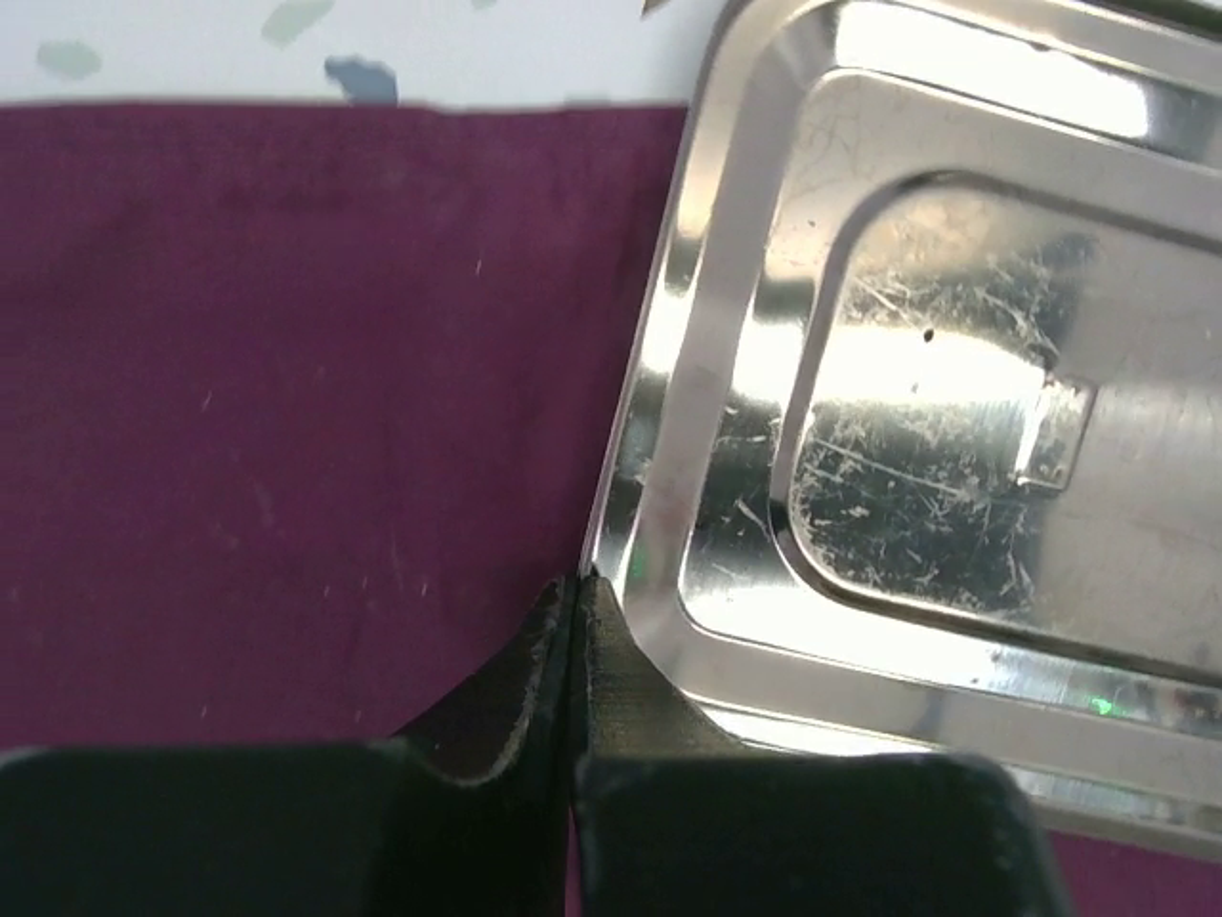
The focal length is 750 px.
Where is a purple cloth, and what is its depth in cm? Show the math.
Position in the image: (319, 339)
Edges: (14, 426), (608, 426)
Span in the image = 608 − 14 = 594 px
Real span ≈ 11.6 cm
Depth = focal length × real span / span in the image = 750 × 11.6 / 594 = 14.6 cm
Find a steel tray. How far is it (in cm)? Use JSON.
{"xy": [909, 511], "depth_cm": 15.5}
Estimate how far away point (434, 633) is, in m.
0.153
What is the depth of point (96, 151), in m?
0.138
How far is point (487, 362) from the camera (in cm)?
14.8
